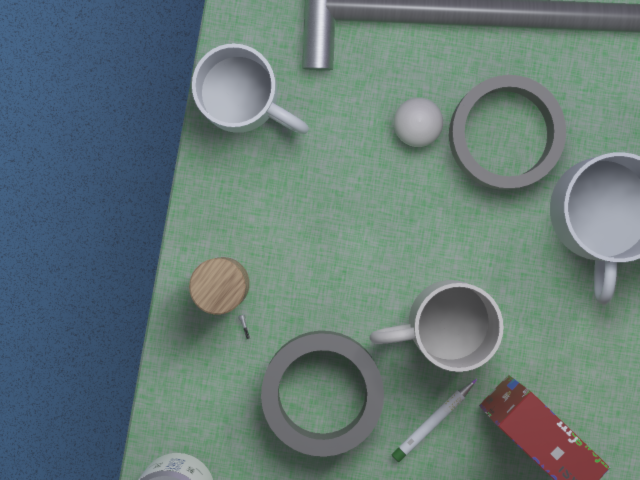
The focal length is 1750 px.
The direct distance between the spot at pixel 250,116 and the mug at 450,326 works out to 0.25 m.
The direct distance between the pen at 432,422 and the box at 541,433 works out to 0.17 m.
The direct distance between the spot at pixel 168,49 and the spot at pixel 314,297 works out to 0.80 m.
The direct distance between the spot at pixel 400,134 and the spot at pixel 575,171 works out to 0.15 m.
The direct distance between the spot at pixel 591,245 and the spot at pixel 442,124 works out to 0.17 m.
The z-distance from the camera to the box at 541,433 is 1.37 m.
